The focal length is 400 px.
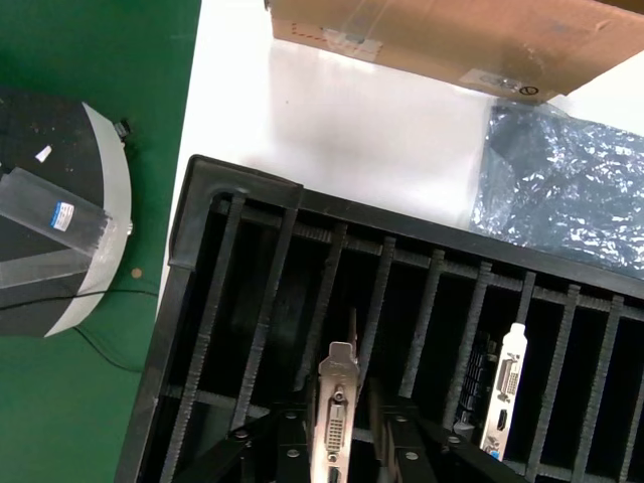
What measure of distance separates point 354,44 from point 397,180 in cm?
13.9

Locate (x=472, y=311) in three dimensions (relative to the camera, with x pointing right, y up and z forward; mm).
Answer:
(112, -51, 297)

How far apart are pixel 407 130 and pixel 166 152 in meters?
0.78

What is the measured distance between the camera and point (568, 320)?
304 mm

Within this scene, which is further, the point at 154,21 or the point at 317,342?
the point at 154,21

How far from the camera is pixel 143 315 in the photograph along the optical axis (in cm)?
102.3

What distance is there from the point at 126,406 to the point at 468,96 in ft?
3.54

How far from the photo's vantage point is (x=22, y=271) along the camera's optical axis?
78.9cm

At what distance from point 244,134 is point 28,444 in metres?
1.11

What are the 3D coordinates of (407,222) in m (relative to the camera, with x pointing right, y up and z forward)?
(0.057, 0.015, 0.273)

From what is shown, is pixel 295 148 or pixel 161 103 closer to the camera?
pixel 295 148

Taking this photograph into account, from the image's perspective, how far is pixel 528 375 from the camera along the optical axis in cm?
31.9

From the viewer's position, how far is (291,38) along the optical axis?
0.40 metres

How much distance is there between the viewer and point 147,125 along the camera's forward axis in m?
1.00

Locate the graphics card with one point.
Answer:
[336, 422]

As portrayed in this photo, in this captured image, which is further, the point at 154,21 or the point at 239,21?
the point at 154,21

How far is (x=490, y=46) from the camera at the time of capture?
1.096 ft

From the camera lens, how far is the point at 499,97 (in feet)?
1.37
